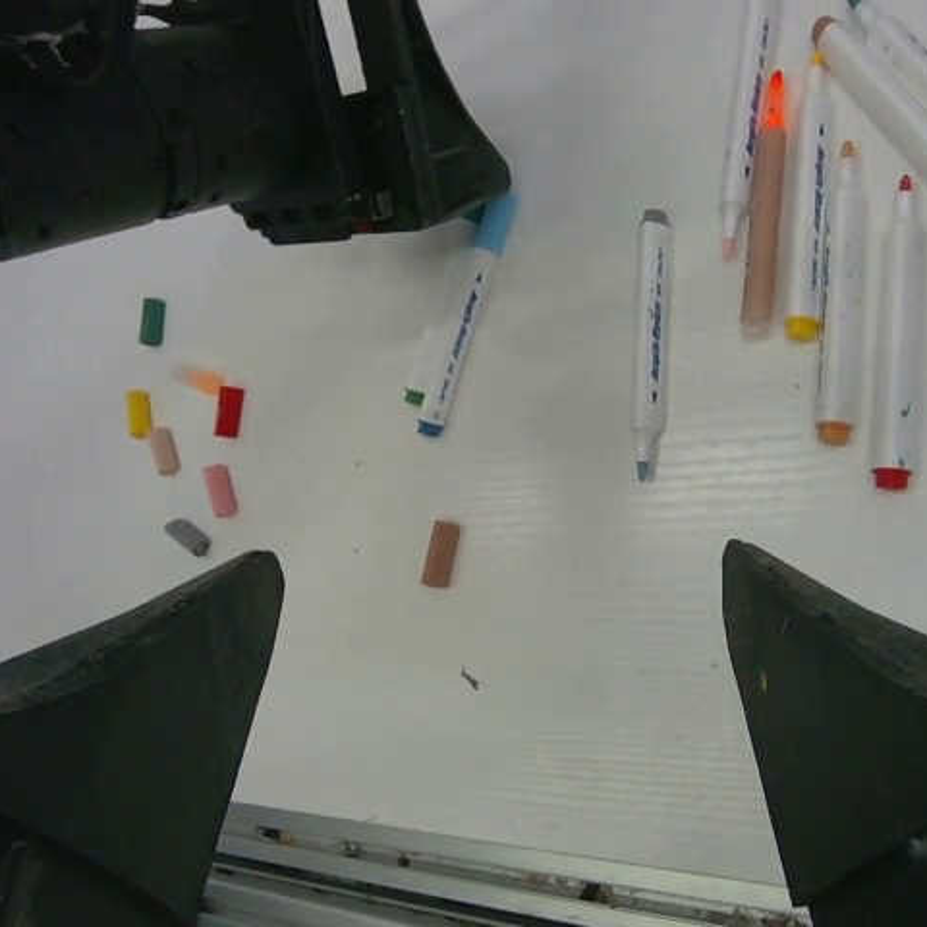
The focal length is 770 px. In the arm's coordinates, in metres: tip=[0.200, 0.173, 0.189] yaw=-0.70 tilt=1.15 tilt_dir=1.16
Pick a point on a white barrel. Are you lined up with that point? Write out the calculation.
White barrel: at (900, 313)
Going straight down, the gripper lands at: (753, 588)
Offset right in the image ≈ 0.061 m
Offset up in the image ≈ 0.092 m
Image right, in the arm's axes = (cos(yaw), sin(yaw)) = (cos(-0.70), sin(-0.70)) = (0.765, -0.644)
Image up, in the arm's axes = (-sin(yaw), cos(yaw)) = (0.644, 0.765)
Move = offset right × image right + offset up × image up = 0.061 × (0.765, -0.644) + 0.092 × (0.644, 0.765) = (0.106, 0.031) m
Goal = tip + move = (0.200, 0.173) + (0.106, 0.031) = (0.306, 0.204) m
Length of the move = √(0.106² + 0.031²) = 0.110 m
Lined up (within 0.02 m)? 0.110 ≥ 0.02, so no
